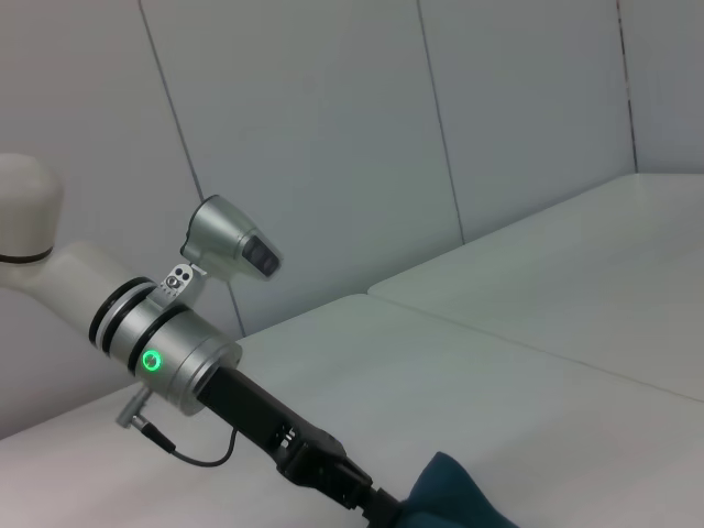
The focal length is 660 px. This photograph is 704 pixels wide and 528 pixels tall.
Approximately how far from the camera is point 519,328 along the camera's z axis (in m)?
0.725

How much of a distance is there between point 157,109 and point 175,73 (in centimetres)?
5.1

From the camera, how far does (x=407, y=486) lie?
1.678 ft

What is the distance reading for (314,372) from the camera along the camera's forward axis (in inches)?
29.78

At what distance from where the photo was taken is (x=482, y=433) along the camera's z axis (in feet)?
1.808

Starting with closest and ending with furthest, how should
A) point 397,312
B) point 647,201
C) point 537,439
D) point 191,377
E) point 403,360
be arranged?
point 191,377 → point 537,439 → point 403,360 → point 397,312 → point 647,201

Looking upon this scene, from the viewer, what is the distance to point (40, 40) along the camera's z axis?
2.545 feet

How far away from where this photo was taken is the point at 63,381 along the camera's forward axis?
0.862 metres

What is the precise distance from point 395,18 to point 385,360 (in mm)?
512

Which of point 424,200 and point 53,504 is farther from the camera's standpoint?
point 424,200

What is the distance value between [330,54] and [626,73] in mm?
549

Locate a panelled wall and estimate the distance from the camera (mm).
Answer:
[329,132], 957 mm

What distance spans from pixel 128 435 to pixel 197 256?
0.322 metres

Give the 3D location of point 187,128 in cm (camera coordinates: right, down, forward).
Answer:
(-22.3, -18.1, 87.3)

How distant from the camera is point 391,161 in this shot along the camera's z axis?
1.009m

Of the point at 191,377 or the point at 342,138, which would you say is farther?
the point at 342,138

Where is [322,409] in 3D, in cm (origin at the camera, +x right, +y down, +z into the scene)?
(-3.6, 14.3, 66.7)

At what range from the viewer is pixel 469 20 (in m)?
1.014
